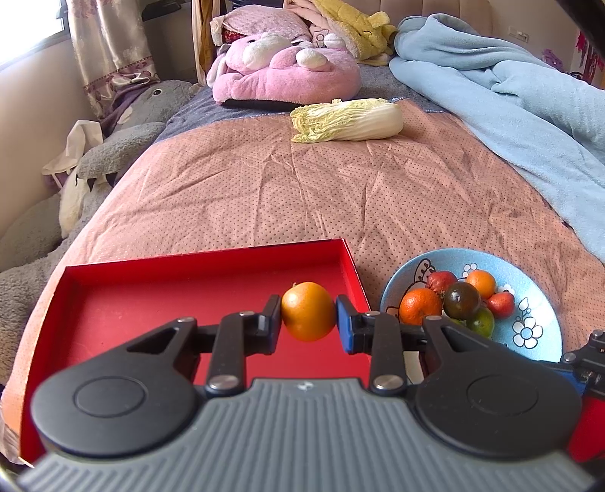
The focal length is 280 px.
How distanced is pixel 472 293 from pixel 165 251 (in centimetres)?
33.9

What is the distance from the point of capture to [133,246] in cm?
31.5

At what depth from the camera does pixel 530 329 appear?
0.217 metres

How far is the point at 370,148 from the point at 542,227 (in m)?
0.332

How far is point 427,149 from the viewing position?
0.452 m

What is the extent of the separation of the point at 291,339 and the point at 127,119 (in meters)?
1.267

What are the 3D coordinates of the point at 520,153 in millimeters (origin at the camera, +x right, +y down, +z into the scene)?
(398, -148, 398)

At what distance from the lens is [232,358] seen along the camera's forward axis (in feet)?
0.230

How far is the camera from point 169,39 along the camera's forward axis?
56.04 inches

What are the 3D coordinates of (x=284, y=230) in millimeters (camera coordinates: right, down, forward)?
(-27, -3, 340)

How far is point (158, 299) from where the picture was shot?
0.260m

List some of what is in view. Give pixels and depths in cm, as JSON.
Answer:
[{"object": "pale napa cabbage", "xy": [346, 120], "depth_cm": 47.1}, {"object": "round yellow-orange citrus", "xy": [308, 311], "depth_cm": 13.6}, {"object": "pale blue cartoon-print ceramic plate", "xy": [537, 333], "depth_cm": 20.9}, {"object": "shallow red cardboard tray", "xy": [151, 302], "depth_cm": 25.7}]

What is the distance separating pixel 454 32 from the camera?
56.8cm

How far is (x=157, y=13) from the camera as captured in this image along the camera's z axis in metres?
1.084

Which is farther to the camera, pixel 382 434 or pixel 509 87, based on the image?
pixel 509 87

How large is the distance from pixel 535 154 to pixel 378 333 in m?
0.515

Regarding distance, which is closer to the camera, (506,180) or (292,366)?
(292,366)

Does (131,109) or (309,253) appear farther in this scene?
(131,109)
